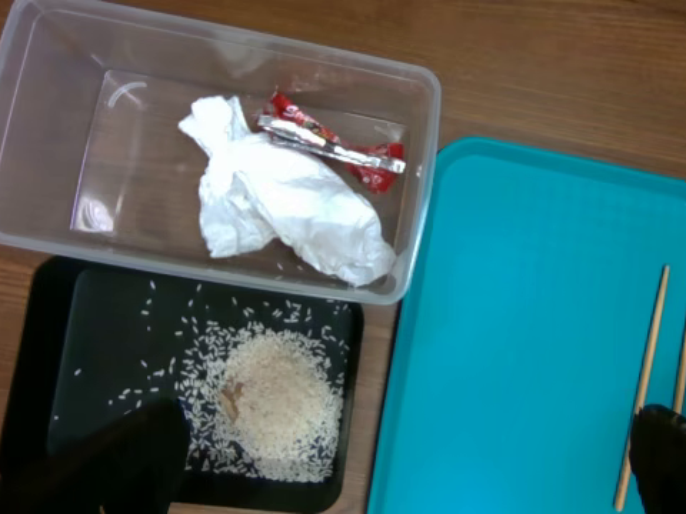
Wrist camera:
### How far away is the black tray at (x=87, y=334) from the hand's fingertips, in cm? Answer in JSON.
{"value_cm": 42.3}

